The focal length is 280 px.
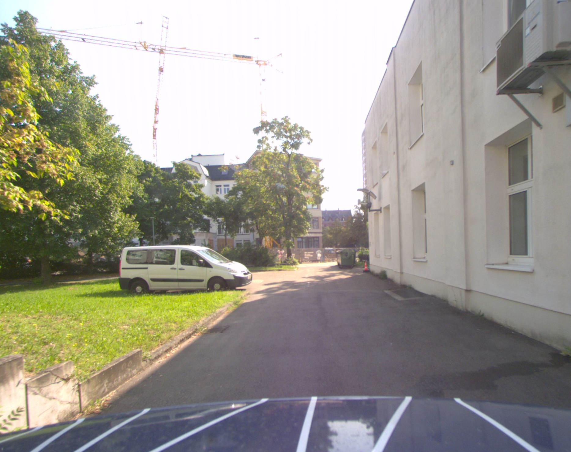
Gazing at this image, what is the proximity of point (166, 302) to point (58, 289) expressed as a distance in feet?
32.9

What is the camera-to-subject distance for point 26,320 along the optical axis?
588cm

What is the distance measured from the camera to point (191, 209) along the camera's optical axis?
29.4m

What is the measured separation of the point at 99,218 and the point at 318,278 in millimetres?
13563

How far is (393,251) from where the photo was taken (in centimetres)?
1104

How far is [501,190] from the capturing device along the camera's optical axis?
4.85 meters

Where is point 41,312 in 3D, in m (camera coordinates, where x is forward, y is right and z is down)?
(6.87, -5.52, 2.02)

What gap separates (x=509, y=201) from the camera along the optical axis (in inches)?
189

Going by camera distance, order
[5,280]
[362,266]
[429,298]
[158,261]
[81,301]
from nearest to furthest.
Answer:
[429,298], [81,301], [158,261], [362,266], [5,280]

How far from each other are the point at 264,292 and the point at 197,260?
3.32 metres

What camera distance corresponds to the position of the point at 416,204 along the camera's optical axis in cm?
883

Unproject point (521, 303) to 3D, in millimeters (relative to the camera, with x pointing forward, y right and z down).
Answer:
(3902, 3742, 1205)

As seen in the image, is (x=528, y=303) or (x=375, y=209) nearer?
(x=528, y=303)

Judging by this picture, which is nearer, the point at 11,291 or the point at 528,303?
the point at 528,303

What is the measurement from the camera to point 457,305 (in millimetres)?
5747

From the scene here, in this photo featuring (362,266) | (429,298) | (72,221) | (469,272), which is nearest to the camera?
(469,272)

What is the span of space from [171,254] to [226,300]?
198 inches

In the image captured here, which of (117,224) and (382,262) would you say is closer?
(382,262)

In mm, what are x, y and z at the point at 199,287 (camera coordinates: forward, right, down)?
(10475, -3075, 2313)

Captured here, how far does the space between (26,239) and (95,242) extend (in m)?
2.86

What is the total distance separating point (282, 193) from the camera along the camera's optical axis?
2583 centimetres

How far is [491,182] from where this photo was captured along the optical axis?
4.86 meters

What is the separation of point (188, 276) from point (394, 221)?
26.3 ft
